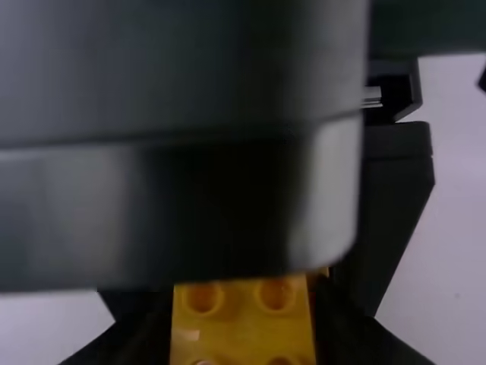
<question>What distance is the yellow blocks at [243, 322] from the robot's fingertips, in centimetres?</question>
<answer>2.1</answer>
